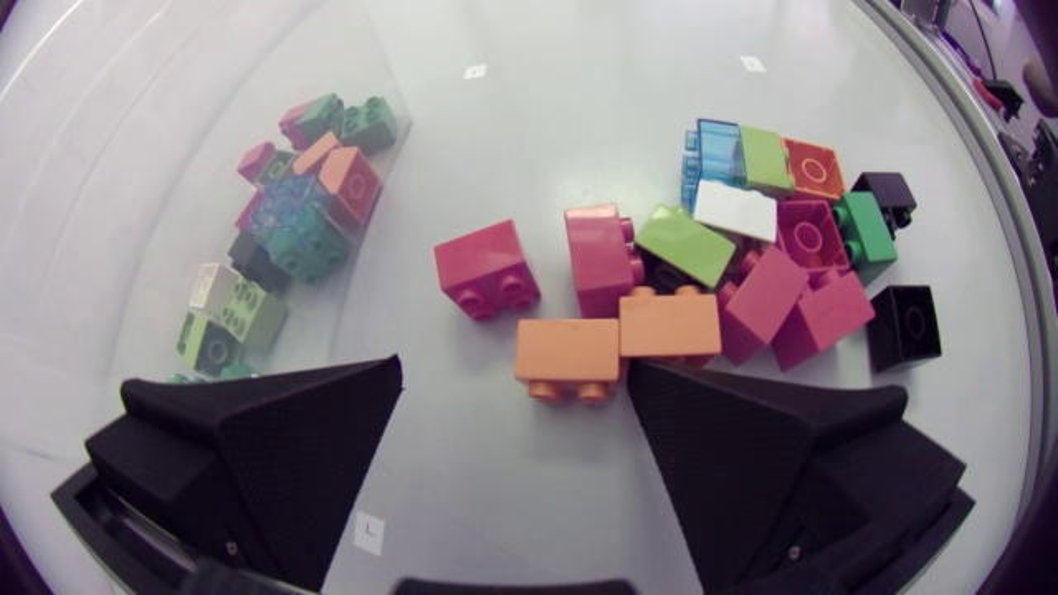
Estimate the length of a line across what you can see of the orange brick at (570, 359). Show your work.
Real size ≈ 3.1 cm
Edge pixels: (514, 359), (619, 359)
Apparent size = 619 - 514 = 105 px
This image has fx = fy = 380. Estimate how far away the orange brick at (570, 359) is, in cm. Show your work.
Distance = focal length · real size / apparent size = 380 · 3.1 / 105 = 11.2 cm
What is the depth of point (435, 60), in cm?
26.4
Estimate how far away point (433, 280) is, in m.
0.170
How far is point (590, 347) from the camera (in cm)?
10.8
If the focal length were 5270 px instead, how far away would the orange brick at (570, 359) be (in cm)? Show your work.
Distance = focal length · real size / apparent size = 5270 · 3.1 / 105 = 155.6 cm
